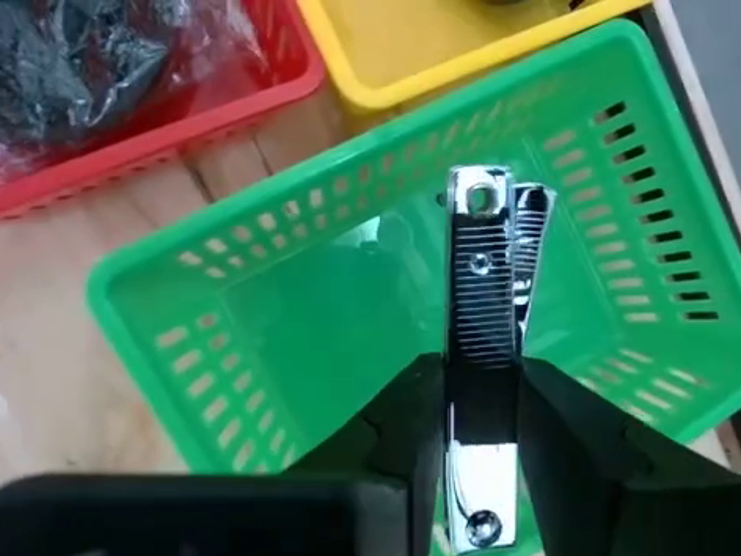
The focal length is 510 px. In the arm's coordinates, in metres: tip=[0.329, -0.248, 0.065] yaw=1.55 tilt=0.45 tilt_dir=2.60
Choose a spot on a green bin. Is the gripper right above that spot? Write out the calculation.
Green bin: pixel (306, 316)
Where the gripper would land: (482, 370)
Offset right in the image ≈ -0.037 m
Offset up in the image ≈ 0.009 m
Image right, in the arm's axes = (cos(yaw), sin(yaw)) = (cos(1.55), sin(1.55)) = (0.021, 1.000)
Image up, in the arm's axes = (-sin(yaw), cos(yaw)) = (-1.000, 0.021)
Move = offset right × image right + offset up × image up = -0.037 × (0.021, 1.000) + 0.009 × (-1.000, 0.021) = (-0.010, -0.037) m
New position = tip + move = (0.329, -0.248) + (-0.010, -0.037) = (0.319, -0.285) m
Distance to move = √((-0.010)² + (-0.037)²) = 0.038 m
Lined up (within 0.02 m)? 0.038 ≥ 0.02, so no
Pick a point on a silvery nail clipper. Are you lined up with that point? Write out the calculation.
Silvery nail clipper: pixel (481, 299)
Where the gripper would land: (482, 370)
Offset right in the image ≈ -0.005 m
Offset up in the image ≈ 0.015 m
Image right, in the arm's axes = (cos(yaw), sin(yaw)) = (cos(1.55), sin(1.55)) = (0.021, 1.000)
Image up, in the arm's axes = (-sin(yaw), cos(yaw)) = (-1.000, 0.021)
Move = offset right × image right + offset up × image up = -0.005 × (0.021, 1.000) + 0.015 × (-1.000, 0.021) = (-0.015, -0.005) m
New position = tip + move = (0.329, -0.248) + (-0.015, -0.005) = (0.314, -0.253) m
Distance to move = √((-0.015)² + (-0.005)²) = 0.016 m
Lined up (within 0.02 m)? 0.016 < 0.02, so yes
